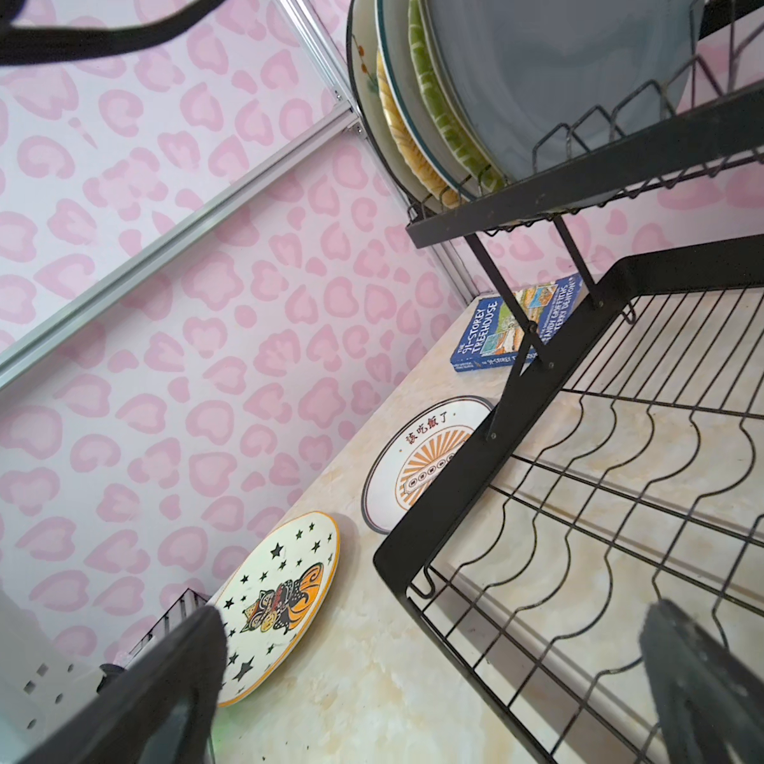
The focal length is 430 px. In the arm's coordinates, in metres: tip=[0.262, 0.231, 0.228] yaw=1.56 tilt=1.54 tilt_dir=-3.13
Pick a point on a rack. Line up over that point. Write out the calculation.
Rack: pixel (723, 454)
Where the gripper would land: below the picture
Offset right in the picture ≈ 0.123 m
Offset up in the picture ≈ 0.192 m
Picture right, in the arm's axes = (cos(yaw), sin(yaw)) = (cos(1.56), sin(1.56)) = (0.011, 1.000)
Picture up, in the arm's axes = (-sin(yaw), cos(yaw)) = (-1.000, 0.011)
Move = offset right × picture right + offset up × picture up = 0.123 × (0.011, 1.000) + 0.192 × (-1.000, 0.011) = (-0.191, 0.125) m
Goal = tip + move = (0.262, 0.231) + (-0.191, 0.125) = (0.071, 0.356) m
Length of the move = √((-0.191)² + 0.125²) = 0.228 m
Lined up before moving (within 0.02 m)? 0.228 ≥ 0.02, so no
